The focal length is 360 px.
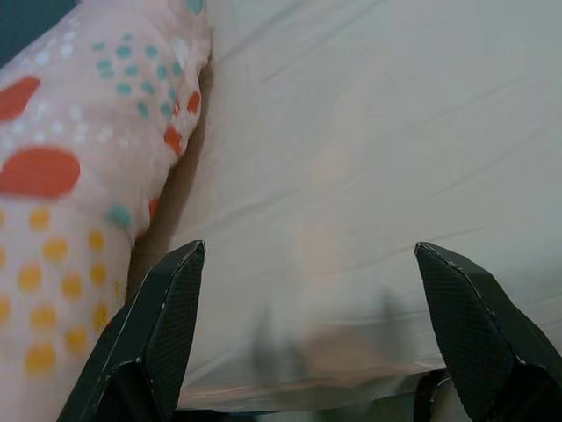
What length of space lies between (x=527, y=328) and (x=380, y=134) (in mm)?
174

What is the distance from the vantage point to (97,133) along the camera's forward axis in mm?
239

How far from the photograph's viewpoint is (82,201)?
0.213 metres

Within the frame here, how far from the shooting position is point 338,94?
0.261 m

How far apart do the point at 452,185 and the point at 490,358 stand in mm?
134

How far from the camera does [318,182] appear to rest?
233 millimetres

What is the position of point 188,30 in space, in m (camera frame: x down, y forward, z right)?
(-0.181, 0.358, -0.095)

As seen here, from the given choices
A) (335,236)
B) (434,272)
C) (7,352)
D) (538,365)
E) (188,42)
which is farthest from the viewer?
(188,42)

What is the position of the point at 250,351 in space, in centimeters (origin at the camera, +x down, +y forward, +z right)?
(8.6, 21.3, -1.9)

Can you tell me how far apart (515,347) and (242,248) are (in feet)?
0.606

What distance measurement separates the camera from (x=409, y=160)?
0.693 ft

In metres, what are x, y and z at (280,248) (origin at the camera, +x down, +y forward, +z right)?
(0.025, 0.223, -0.001)

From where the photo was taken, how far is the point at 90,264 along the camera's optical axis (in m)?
0.201

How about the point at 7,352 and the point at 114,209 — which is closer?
the point at 7,352

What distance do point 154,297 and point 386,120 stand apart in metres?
0.198

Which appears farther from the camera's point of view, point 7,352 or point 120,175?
point 120,175

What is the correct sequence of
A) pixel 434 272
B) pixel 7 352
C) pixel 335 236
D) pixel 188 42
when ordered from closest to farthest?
1. pixel 434 272
2. pixel 7 352
3. pixel 335 236
4. pixel 188 42

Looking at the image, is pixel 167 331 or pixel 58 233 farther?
pixel 58 233

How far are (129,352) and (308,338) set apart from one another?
145mm

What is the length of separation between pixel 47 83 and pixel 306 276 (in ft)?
0.785

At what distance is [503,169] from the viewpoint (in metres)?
0.181

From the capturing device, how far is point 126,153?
24.4 cm

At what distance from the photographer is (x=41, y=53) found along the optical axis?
0.313 m
